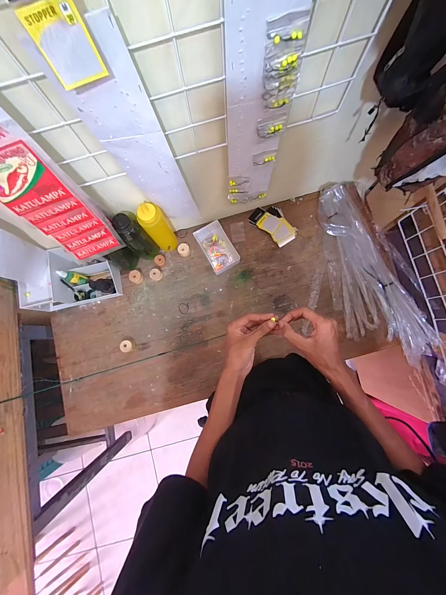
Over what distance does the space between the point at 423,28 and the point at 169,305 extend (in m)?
0.656

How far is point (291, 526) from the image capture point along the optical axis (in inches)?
8.68

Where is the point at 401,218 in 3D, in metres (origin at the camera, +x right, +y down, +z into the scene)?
(0.504, -0.223, 0.668)

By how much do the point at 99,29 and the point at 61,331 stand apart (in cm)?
67.2

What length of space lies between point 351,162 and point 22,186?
2.378 feet

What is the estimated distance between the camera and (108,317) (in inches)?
27.34

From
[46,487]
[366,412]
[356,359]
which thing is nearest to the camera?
[366,412]

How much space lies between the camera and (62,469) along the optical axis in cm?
116.4

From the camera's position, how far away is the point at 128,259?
672mm

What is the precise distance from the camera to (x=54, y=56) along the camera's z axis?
0.236 m

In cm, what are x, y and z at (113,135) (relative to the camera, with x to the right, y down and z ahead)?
(-16.3, -24.1, 35.2)

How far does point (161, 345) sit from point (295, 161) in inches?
23.16

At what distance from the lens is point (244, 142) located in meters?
0.430

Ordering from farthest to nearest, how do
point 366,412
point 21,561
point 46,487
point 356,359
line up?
point 46,487
point 356,359
point 21,561
point 366,412

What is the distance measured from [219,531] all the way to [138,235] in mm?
570

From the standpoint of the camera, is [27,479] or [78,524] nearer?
[27,479]

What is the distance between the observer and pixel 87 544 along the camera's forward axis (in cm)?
123.2

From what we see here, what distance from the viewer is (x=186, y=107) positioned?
1.173 feet

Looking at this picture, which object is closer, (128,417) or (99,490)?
(128,417)

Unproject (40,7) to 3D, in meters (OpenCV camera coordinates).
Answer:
(-0.161, -0.255, 0.207)

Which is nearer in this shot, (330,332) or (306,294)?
(330,332)

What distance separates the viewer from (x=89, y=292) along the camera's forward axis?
69.7cm

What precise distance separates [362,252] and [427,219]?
0.524 ft
